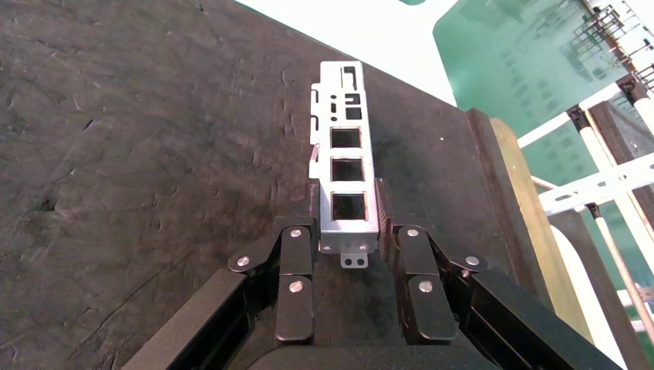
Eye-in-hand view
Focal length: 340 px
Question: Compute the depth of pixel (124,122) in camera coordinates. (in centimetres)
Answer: 14.1

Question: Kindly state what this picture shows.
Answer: The picture shows a slim, silver metal part with rectangular openings between the fingers of a black gripper, above a dark, worn surface.

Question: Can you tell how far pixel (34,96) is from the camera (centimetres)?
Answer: 12.7

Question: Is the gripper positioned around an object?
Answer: Yes, the gripper's two fingers are positioned on either side of an object.

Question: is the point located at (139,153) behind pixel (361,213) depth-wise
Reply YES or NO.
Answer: NO

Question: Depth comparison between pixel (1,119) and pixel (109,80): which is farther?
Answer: pixel (109,80)

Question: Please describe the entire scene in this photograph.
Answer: A black two-fingered gripper extends from the bottom of the view, with a silver metal bracket containing several rectangular cut-outs between its fingers. Beneath it is a dark, scuffed surface. A glossy green floor and white framework are visible on the right, and a white surface appears at the top.

